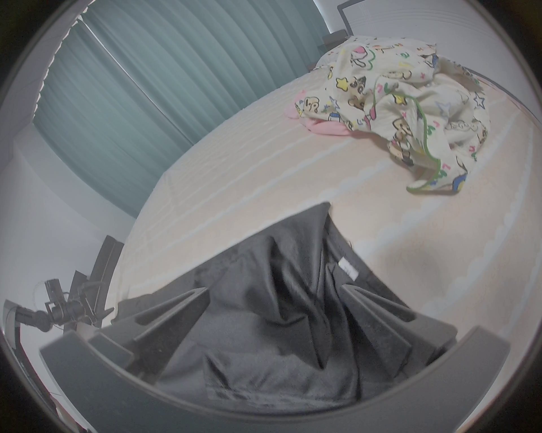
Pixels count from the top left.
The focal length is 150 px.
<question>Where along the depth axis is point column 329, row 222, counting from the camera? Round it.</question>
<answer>0.15 m, roughly.</answer>
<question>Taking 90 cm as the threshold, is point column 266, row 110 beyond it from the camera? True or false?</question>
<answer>false</answer>
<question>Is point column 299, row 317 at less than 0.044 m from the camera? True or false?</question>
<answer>false</answer>
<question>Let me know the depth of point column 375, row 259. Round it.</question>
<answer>That's 0.11 m.</answer>
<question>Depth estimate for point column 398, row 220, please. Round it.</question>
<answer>0.11 m or so.</answer>
